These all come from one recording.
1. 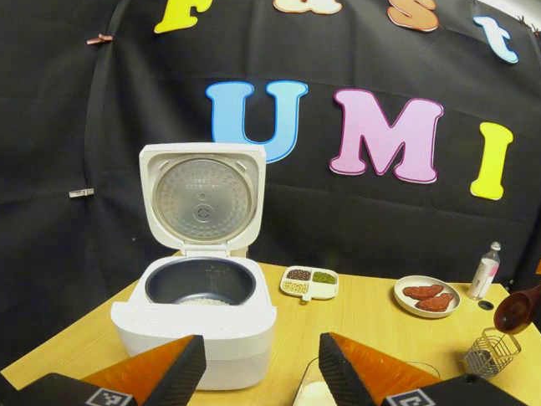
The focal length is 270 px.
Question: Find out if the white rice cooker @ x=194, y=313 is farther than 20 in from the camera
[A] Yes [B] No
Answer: B

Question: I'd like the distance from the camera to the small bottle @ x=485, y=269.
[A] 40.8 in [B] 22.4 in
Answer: B

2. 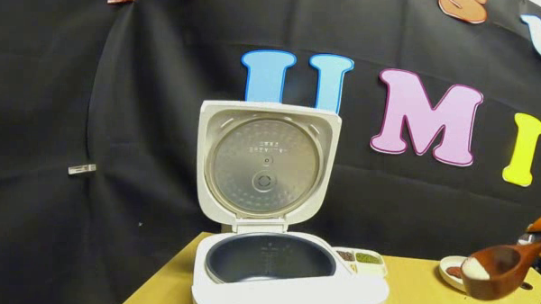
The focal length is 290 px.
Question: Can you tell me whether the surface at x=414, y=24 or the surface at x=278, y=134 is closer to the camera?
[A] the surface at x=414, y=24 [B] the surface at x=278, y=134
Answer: B

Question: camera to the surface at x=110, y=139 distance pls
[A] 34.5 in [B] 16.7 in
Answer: A

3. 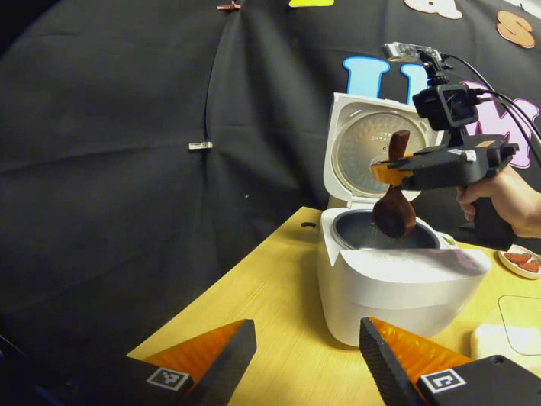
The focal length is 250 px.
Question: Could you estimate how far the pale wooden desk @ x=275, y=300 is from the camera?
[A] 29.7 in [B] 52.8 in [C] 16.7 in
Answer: C

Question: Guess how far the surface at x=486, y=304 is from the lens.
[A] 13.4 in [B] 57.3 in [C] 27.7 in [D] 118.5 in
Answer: A

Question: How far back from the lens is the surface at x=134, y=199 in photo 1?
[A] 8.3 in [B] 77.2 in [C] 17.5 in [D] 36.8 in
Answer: D

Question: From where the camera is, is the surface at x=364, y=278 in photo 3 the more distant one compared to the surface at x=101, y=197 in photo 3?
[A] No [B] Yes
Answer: A

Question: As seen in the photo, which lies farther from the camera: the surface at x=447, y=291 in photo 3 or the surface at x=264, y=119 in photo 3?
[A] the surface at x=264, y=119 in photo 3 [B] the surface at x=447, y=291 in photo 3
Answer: A

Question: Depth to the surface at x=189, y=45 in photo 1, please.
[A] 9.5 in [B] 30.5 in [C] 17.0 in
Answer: B

